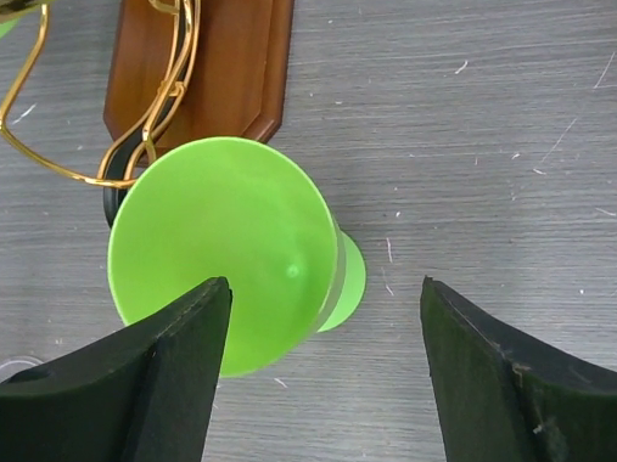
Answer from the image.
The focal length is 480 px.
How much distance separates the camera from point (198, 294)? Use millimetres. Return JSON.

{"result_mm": 128}

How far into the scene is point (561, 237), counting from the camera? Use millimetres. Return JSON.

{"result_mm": 296}

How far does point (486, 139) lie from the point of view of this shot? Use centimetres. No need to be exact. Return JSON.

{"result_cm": 31}

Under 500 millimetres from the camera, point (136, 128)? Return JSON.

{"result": true}

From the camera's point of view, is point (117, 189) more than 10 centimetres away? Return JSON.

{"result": true}

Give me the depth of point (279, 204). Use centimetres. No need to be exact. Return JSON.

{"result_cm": 23}

